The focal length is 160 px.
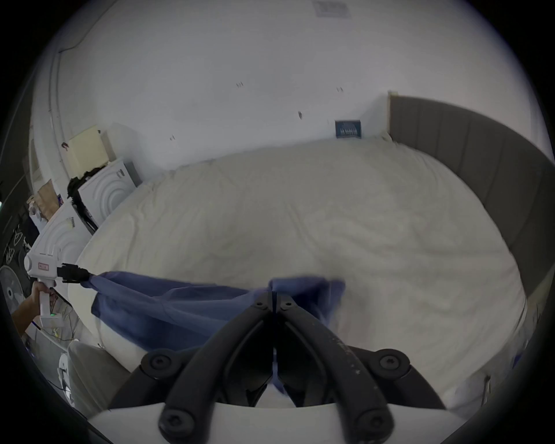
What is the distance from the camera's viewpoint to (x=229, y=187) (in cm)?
58.9

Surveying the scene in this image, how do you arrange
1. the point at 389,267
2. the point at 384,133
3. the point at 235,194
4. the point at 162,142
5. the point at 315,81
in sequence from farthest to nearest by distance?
1. the point at 162,142
2. the point at 384,133
3. the point at 315,81
4. the point at 235,194
5. the point at 389,267

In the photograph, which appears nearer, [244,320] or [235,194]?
[244,320]

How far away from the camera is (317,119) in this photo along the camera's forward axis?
2.955 feet

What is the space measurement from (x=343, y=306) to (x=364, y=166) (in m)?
0.506

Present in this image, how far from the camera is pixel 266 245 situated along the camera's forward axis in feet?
1.128

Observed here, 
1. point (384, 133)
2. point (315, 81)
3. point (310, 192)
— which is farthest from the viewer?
point (384, 133)

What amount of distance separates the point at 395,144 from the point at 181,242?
106.6cm

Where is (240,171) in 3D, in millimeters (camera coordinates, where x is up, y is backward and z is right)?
(228, -699, -168)

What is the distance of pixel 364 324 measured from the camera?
0.621 feet

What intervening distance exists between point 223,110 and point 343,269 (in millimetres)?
1145

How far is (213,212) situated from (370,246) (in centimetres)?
43.2

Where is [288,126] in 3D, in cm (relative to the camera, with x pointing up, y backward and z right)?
(62.6, -94.8, 7.2)

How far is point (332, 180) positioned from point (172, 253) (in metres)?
0.515

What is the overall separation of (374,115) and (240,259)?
1172 millimetres

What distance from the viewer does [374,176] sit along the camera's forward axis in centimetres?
46.2

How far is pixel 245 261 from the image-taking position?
1.058ft

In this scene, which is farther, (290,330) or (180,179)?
(180,179)

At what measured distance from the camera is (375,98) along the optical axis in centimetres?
73.6

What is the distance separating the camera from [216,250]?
35.8 centimetres

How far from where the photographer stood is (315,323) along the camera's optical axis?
69 mm

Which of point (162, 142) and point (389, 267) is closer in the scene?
point (389, 267)

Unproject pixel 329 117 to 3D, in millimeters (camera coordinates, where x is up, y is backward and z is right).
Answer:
(673, -884, 333)
